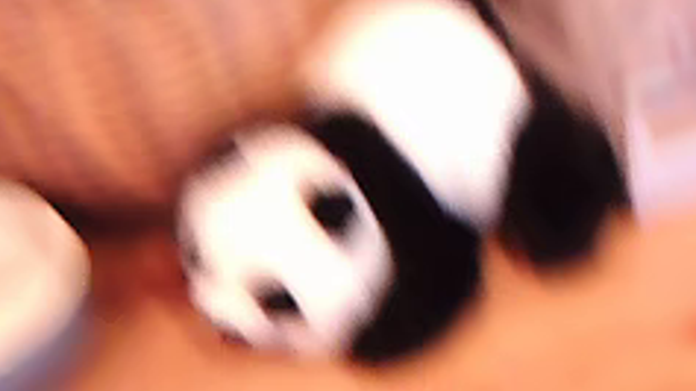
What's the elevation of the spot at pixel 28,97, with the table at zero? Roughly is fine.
7cm
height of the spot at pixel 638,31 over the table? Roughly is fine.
7cm
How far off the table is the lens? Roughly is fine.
30cm
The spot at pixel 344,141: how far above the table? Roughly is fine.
6cm
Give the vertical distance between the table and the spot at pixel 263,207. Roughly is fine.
5cm
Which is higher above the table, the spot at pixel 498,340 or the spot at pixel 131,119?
the spot at pixel 131,119
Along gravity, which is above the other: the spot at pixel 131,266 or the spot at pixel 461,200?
the spot at pixel 461,200
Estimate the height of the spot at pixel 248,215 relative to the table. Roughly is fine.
5cm
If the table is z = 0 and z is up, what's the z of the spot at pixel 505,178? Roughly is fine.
3cm
